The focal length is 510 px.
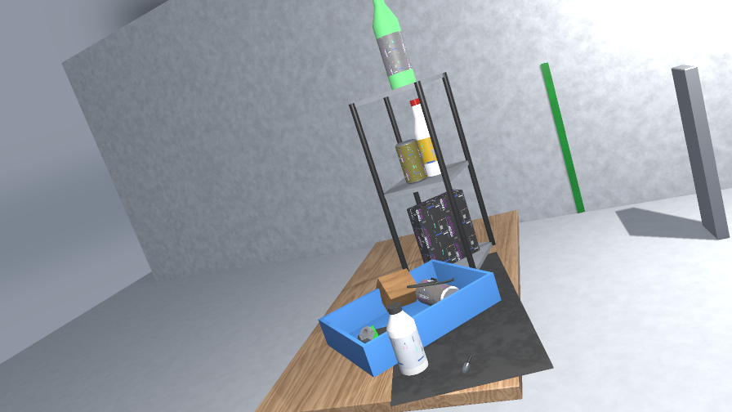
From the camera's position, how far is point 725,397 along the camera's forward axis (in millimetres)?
1541

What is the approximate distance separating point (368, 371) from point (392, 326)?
0.461 ft

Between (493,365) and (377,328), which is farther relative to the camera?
(377,328)

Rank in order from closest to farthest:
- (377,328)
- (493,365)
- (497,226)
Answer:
(493,365) < (377,328) < (497,226)

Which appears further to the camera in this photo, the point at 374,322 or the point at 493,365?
the point at 374,322

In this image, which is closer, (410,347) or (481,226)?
(410,347)

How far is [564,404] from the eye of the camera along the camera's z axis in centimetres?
173.7

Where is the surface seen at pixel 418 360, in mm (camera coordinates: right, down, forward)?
(110, 322, 1066)

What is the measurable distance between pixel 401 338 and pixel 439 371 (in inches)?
4.05

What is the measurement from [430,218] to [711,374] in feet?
3.456

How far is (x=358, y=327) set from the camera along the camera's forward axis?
1369 mm

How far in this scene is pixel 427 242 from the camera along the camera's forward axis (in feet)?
5.031

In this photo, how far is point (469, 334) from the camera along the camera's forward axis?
3.787 feet

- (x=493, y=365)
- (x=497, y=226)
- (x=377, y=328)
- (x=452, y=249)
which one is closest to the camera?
(x=493, y=365)

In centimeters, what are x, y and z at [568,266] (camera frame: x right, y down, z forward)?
(108.3, 32.6, 274.3)

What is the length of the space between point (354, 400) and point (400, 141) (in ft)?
2.907

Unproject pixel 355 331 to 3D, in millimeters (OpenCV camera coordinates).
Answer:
(-27, 332, 1356)

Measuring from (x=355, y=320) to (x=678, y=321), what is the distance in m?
1.380

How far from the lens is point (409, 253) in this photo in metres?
1.846

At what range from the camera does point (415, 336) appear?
1063 millimetres

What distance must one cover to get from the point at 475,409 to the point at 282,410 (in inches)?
39.43

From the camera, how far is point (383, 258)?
188.9cm

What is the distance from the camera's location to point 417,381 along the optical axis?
1042 mm
